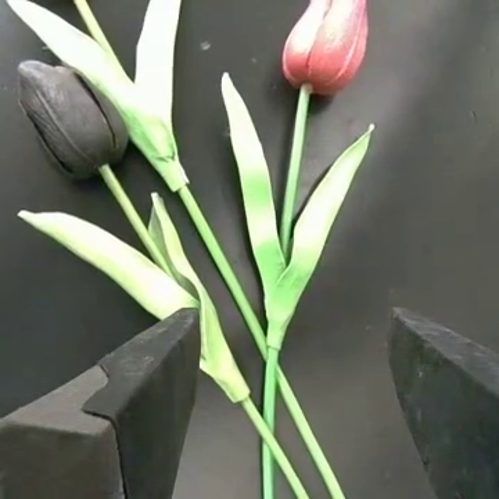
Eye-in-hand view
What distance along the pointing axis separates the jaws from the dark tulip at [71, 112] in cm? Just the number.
8.1

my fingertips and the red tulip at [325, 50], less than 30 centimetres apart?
Yes

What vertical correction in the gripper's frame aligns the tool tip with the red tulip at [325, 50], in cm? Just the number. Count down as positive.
-7.2

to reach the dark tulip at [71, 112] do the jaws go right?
No

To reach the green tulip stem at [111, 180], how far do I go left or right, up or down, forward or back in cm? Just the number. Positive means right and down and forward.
[-7.2, -2.0, +9.0]

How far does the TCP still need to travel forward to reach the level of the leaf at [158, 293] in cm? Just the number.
6.8

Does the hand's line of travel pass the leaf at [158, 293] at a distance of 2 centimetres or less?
No

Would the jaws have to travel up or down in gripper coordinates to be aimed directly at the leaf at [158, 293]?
down

